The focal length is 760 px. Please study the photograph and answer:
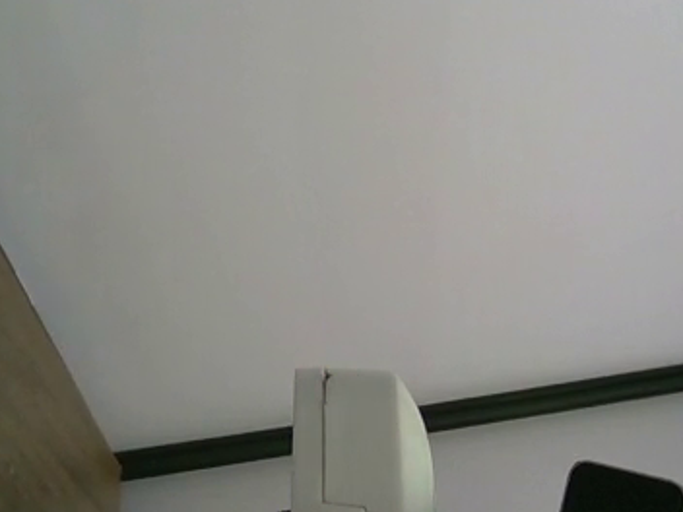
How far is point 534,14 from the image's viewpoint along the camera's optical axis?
626 mm

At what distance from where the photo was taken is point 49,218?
690 mm

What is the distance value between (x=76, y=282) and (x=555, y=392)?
0.640 metres

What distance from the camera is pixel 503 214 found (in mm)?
783

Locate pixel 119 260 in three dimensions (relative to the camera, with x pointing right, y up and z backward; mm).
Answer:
(-214, -5, -741)

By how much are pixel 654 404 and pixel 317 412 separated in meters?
1.060

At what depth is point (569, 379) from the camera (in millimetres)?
1035

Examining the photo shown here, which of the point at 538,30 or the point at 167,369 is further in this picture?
the point at 167,369

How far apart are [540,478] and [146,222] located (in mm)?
593

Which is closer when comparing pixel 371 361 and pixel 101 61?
pixel 101 61

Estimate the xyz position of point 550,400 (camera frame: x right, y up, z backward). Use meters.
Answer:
(0.285, -0.198, -1.023)

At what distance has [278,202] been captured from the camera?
2.369ft

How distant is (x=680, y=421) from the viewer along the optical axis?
101.2 centimetres

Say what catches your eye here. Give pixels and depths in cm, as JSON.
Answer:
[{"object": "remote control", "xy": [354, 478], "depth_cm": 8.2}]

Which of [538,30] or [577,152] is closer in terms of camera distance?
[538,30]

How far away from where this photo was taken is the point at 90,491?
0.796m

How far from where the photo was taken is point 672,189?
0.800 metres

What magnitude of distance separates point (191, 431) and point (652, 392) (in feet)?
2.069
